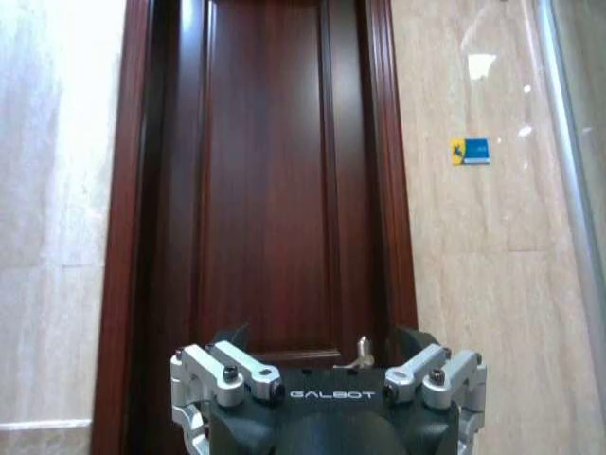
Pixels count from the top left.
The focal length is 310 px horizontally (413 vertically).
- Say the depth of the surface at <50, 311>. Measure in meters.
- 0.792 m
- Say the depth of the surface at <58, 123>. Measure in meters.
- 0.899 m
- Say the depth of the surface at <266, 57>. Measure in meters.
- 1.071 m
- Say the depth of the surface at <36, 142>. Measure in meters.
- 0.883 m
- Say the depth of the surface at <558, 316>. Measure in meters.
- 0.848 m
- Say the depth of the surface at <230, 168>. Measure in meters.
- 0.989 m
